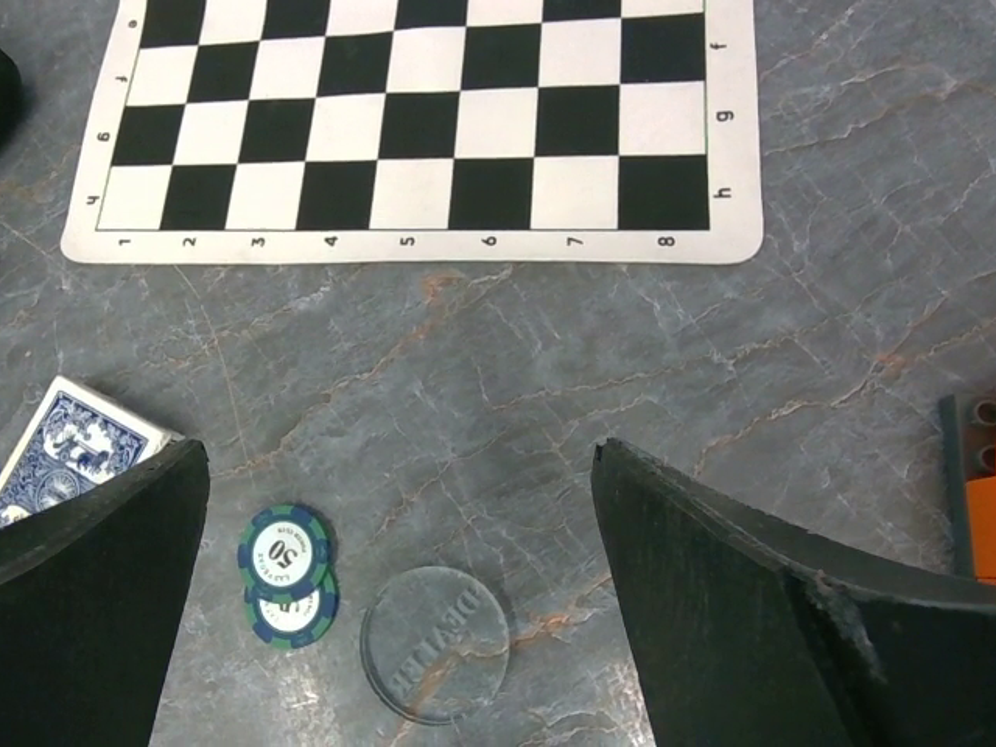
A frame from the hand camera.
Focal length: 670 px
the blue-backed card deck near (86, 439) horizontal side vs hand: left
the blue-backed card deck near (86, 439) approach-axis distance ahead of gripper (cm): 8.3
